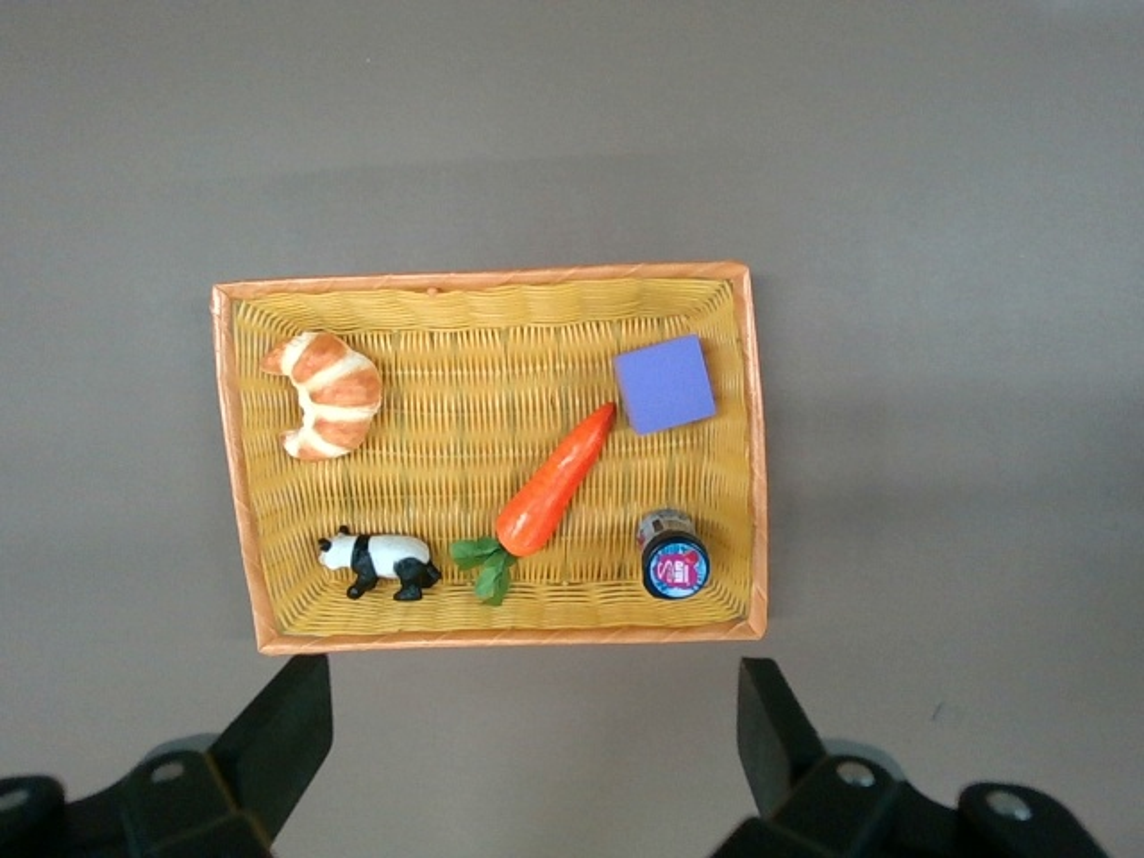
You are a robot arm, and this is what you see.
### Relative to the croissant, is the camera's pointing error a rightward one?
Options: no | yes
yes

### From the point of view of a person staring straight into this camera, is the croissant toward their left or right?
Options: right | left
right

